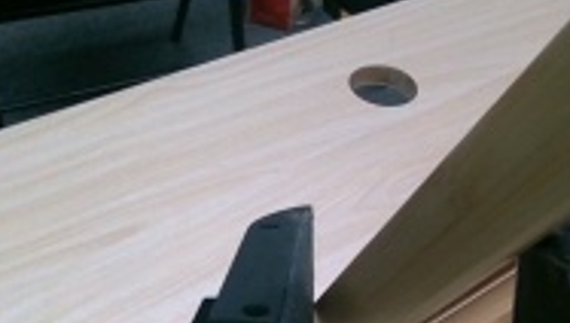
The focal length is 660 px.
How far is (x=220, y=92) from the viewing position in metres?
0.47

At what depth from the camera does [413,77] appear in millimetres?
493

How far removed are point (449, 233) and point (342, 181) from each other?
32.3 cm

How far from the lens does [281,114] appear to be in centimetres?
45.2

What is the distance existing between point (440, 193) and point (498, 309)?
18.4cm

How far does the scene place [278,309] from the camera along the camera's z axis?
7.6 cm

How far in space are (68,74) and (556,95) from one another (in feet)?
5.18

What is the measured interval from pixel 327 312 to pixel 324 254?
234 mm

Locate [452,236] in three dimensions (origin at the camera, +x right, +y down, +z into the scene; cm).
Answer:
(2.2, 1.0, 8.3)

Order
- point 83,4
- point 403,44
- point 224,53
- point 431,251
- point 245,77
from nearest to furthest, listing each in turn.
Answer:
point 431,251 → point 245,77 → point 403,44 → point 83,4 → point 224,53

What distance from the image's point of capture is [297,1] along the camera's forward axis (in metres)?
1.65

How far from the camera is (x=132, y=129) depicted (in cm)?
43.4

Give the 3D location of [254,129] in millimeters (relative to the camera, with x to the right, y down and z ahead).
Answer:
(-18, -20, 439)

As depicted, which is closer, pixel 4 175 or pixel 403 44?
pixel 4 175

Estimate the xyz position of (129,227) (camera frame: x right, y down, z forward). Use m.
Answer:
(-0.084, 0.037, 0.372)

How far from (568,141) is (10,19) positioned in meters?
1.21

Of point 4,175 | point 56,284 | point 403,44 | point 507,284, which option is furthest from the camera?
point 403,44

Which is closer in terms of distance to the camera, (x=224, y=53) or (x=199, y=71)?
(x=199, y=71)

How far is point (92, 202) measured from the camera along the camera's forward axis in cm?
38.5

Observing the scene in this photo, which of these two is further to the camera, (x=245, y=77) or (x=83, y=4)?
(x=83, y=4)

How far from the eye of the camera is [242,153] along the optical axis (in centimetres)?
42.1

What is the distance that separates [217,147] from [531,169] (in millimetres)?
362

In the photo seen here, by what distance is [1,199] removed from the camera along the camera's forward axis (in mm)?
383
